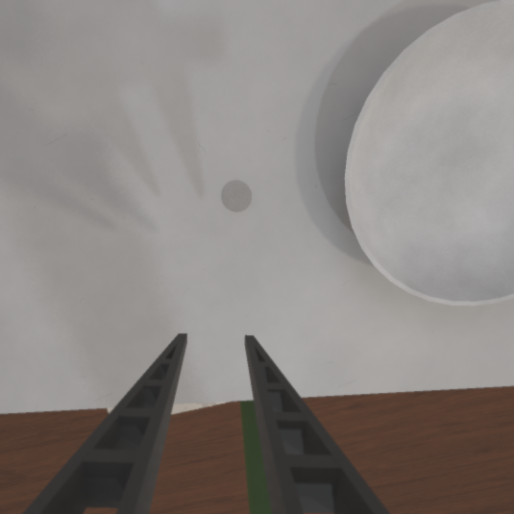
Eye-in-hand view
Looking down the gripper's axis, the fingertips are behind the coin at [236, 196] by 8.8 cm.
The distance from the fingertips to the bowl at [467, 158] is 21.7 cm.
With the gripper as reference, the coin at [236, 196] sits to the right.
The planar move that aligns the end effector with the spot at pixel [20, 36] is 13.3 cm left and 17.3 cm up.
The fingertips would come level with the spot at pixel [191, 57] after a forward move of 9.0 cm.
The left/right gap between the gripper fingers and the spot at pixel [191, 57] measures 1.7 cm left.
